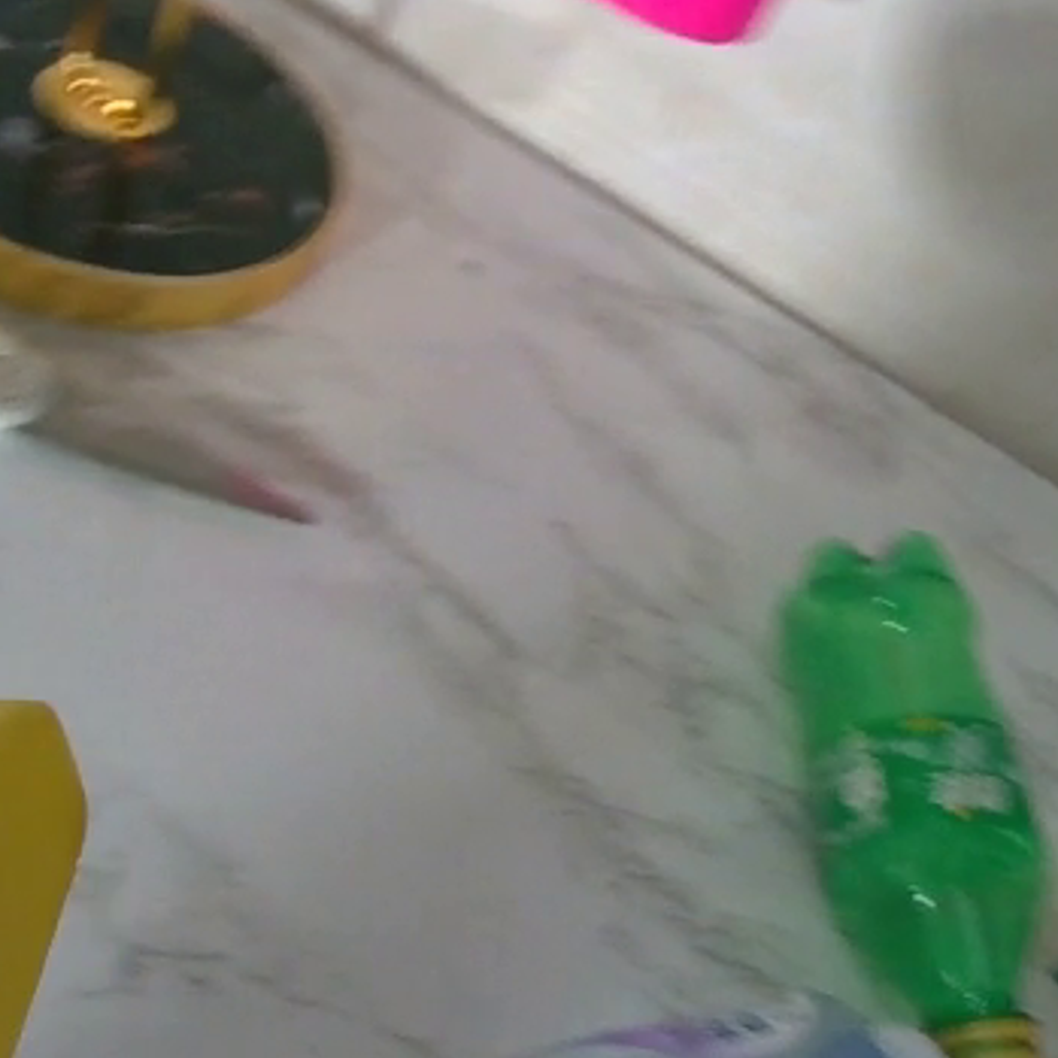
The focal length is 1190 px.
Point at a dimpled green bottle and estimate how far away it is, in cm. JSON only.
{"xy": [923, 816], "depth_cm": 31.0}
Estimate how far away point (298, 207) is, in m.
0.379
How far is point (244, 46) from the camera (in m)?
0.418
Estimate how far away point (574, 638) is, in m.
0.354
